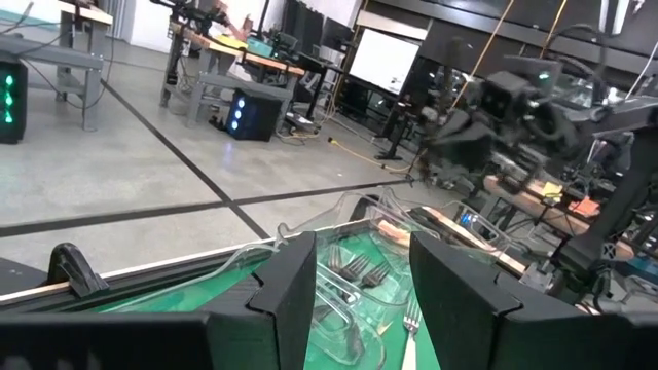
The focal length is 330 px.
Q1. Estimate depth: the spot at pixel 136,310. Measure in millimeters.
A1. Approximately 339 millimeters

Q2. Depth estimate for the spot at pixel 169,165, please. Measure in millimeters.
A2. Approximately 2404 millimeters

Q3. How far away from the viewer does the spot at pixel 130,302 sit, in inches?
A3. Approximately 13.5 inches

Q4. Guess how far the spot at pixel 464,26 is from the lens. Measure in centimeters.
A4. Approximately 442.3 centimeters

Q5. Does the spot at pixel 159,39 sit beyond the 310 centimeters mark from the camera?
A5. Yes

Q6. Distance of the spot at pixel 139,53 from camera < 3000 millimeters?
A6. No

